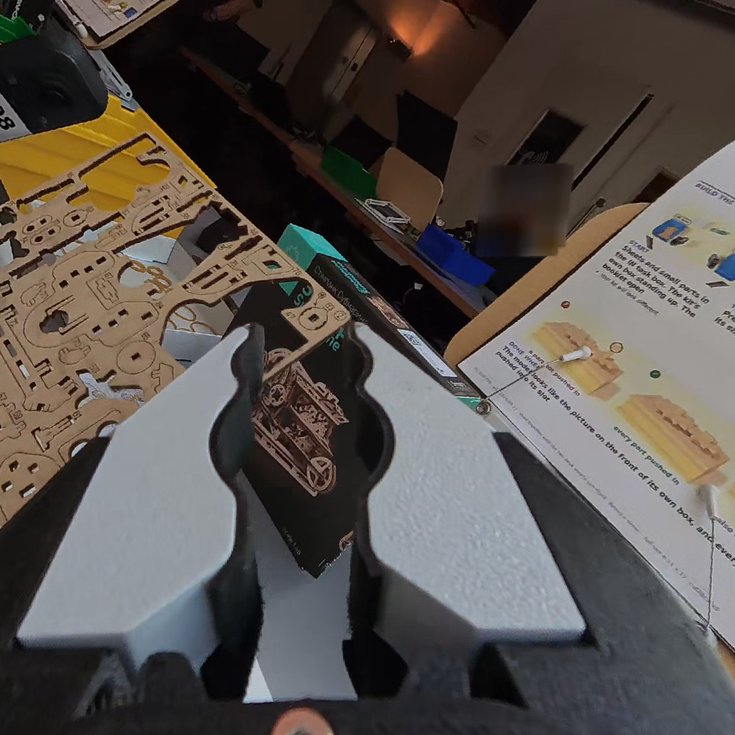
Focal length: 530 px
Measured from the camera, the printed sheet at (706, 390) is 41 cm away.
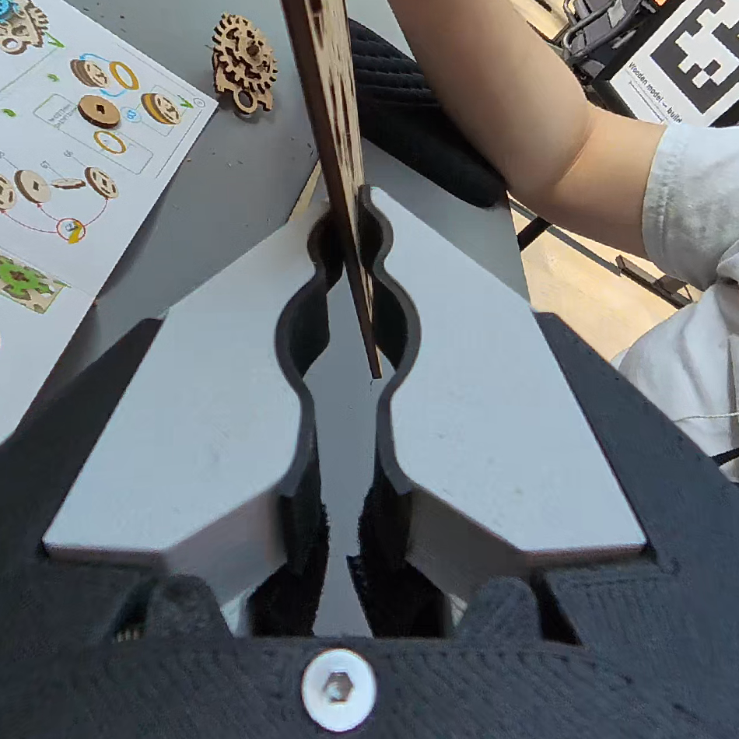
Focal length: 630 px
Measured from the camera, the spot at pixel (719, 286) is 42 cm away.
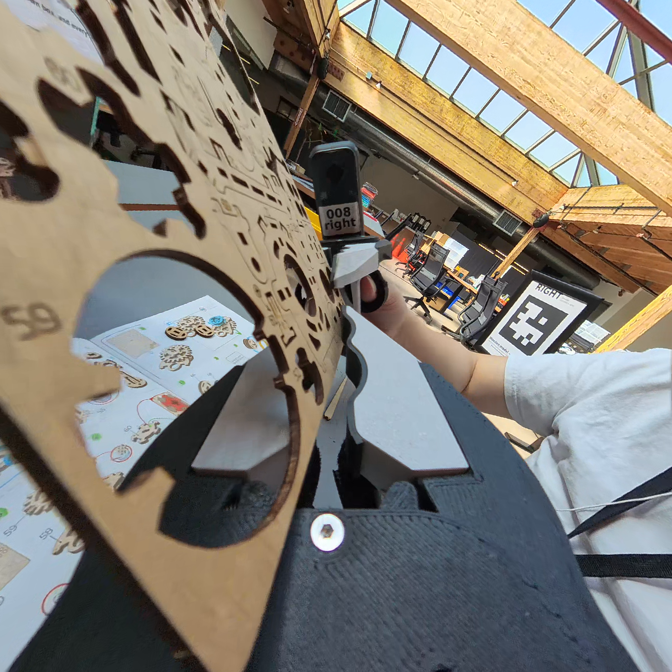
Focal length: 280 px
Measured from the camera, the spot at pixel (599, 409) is 33 cm away.
